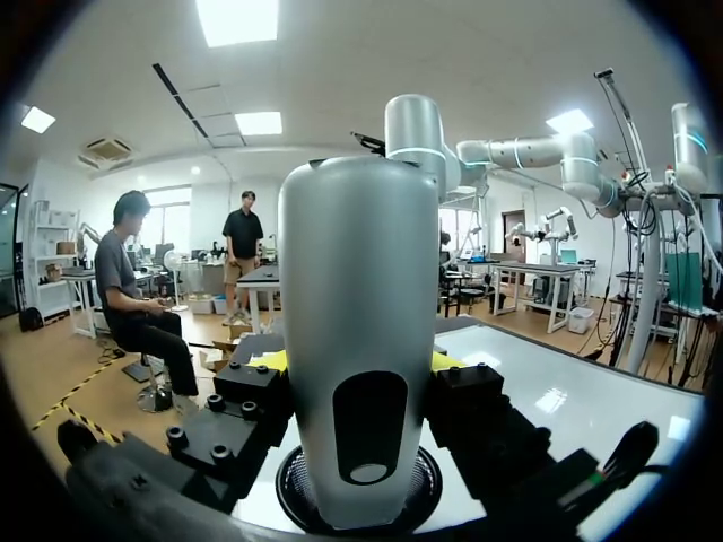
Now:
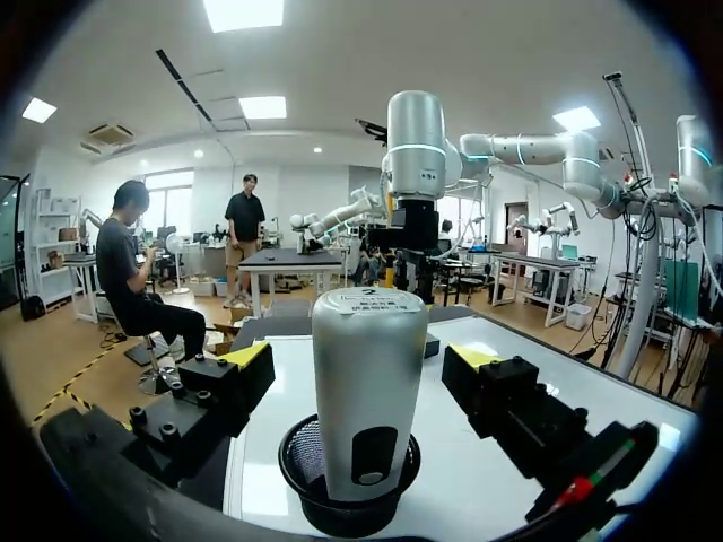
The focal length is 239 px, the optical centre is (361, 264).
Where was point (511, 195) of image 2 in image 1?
[507, 204]
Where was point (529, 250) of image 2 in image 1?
[528, 257]
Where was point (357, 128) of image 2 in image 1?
[353, 141]
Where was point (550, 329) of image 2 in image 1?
[554, 334]
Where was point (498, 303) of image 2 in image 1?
[500, 312]
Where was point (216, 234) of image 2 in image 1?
[214, 251]
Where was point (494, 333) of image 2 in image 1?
[500, 341]
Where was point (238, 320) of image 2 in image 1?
[237, 337]
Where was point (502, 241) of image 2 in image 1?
[500, 250]
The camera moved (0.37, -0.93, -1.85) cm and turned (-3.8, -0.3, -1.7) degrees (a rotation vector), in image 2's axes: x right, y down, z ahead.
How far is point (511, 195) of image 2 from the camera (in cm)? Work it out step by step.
In image 1: (507, 204)
Lens distortion: too large to triangulate
Depth ≈ 523.1 cm
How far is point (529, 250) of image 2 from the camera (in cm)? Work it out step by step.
In image 1: (528, 257)
Lens distortion: too large to triangulate
Depth ≈ 516.6 cm
